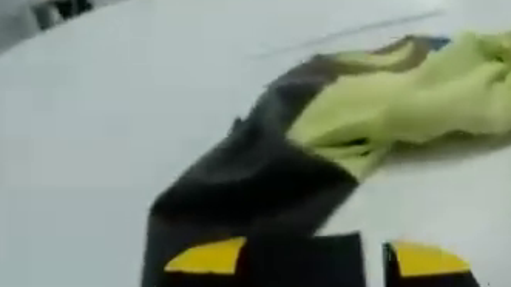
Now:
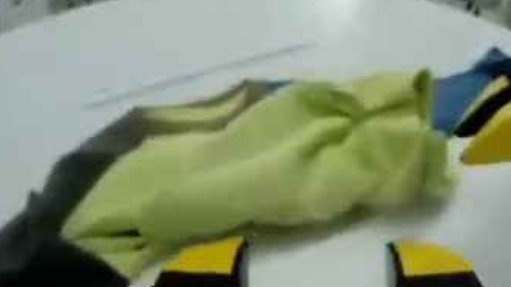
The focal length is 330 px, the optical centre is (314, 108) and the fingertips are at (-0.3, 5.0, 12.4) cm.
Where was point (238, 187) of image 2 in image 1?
[449, 102]
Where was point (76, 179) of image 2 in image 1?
[287, 106]
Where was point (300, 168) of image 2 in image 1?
[485, 94]
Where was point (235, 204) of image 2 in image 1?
[445, 116]
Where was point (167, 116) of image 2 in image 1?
[356, 59]
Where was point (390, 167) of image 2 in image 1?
out of view
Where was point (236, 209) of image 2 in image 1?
[446, 120]
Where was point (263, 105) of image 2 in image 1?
[446, 50]
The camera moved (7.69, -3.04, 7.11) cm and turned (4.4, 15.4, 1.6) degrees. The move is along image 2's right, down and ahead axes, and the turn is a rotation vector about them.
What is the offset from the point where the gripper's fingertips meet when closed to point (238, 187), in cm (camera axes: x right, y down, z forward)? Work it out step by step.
In image 1: (449, 102)
Lens distortion: too large to triangulate
Depth by eye ≈ 17.4 cm
Right of the camera ≈ -4.2 cm
Down from the camera ≈ 4.4 cm
Offset = (right, down, depth) - fingertips = (-4.2, 4.4, 17.4) - (-0.3, 5.0, 12.4) = (-3.9, -0.6, 5.0) cm
Between the fingers? no
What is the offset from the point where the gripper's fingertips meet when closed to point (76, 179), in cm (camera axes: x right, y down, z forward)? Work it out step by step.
In image 1: (287, 106)
Lens distortion: too large to triangulate
Depth by eye ≈ 18.9 cm
Right of the camera ≈ -17.3 cm
Down from the camera ≈ 5.2 cm
Offset = (right, down, depth) - fingertips = (-17.3, 5.2, 18.9) - (-0.3, 5.0, 12.4) = (-17.0, 0.2, 6.5) cm
Between the fingers? no
